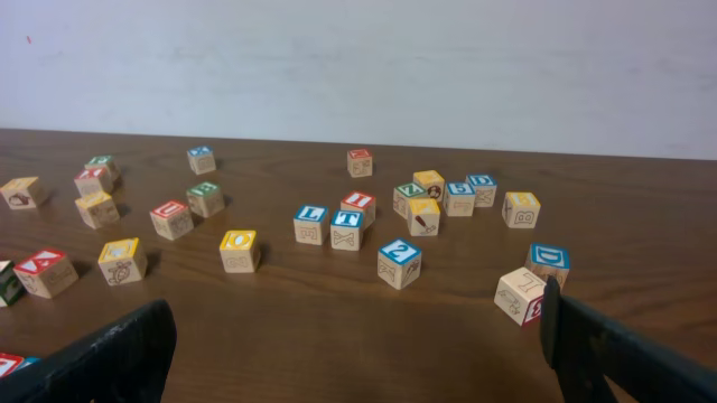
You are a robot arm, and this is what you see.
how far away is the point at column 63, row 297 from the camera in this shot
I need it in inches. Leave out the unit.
13.1
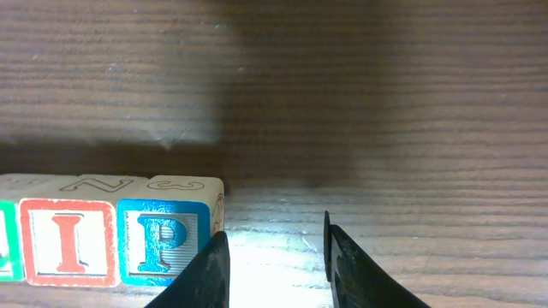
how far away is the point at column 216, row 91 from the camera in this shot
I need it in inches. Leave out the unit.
4.4
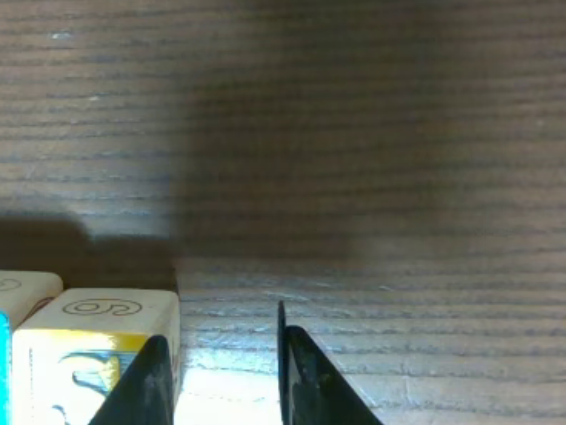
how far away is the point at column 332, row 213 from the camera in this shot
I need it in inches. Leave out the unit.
5.0
